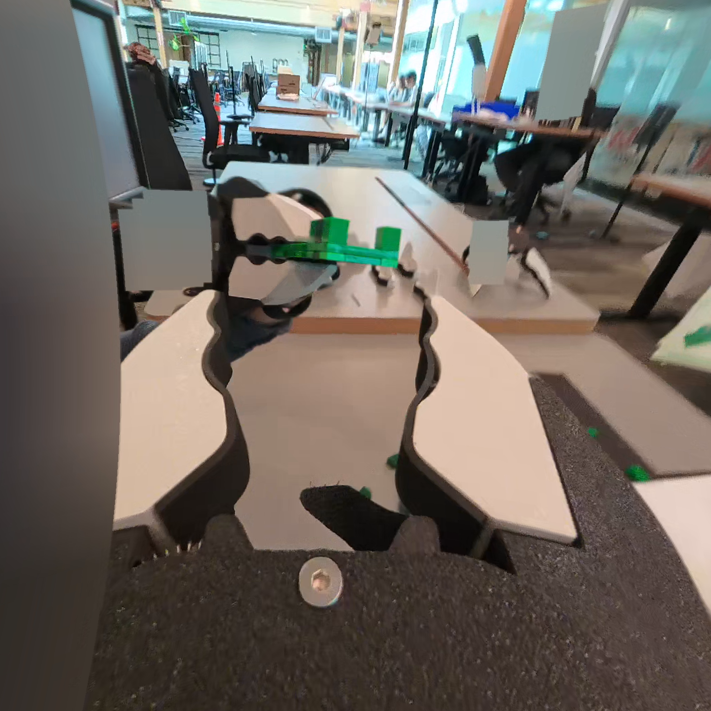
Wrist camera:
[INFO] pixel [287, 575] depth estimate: 5 centimeters
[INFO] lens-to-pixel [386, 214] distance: 105 centimeters
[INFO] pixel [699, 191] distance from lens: 155 centimeters
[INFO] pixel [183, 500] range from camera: 6 centimeters
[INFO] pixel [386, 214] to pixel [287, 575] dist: 109 centimeters
